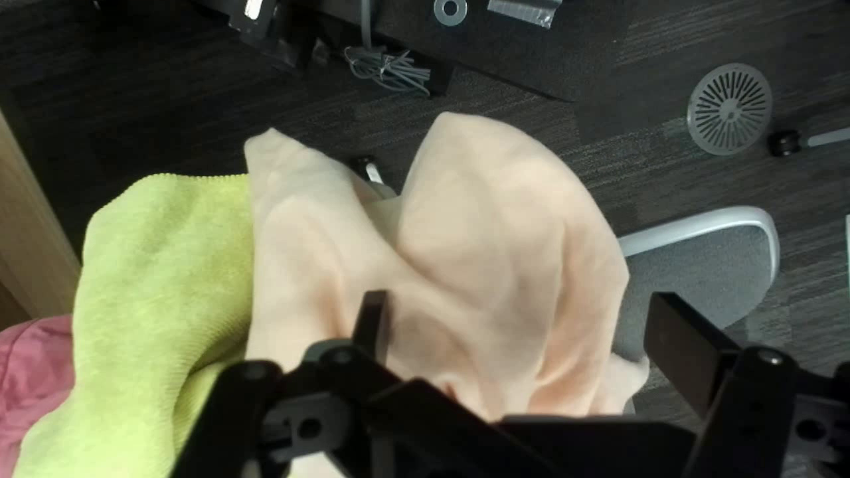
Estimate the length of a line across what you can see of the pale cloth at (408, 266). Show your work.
Physical size ≈ 14.7 cm
Endpoints: (254, 268), (625, 265)
Size in the image = √((625 - 254)² + (268 - 265)²) = 371 px
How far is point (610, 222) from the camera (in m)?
1.350
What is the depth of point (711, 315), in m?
0.222
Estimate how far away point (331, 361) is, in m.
0.112
